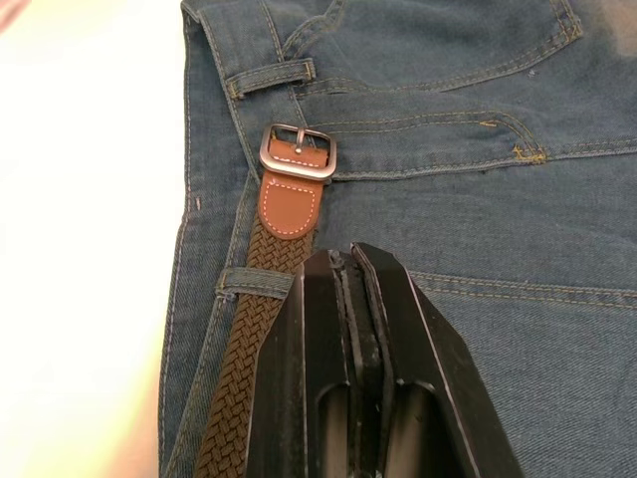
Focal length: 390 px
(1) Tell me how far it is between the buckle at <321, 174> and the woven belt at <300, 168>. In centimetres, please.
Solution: Best guess: 0.9 cm.
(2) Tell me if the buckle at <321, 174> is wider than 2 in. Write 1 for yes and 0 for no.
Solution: 0
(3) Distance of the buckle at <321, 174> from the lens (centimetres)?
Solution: About 14.9 cm from the camera.
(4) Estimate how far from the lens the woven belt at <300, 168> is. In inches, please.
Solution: Approximately 5.8 in.
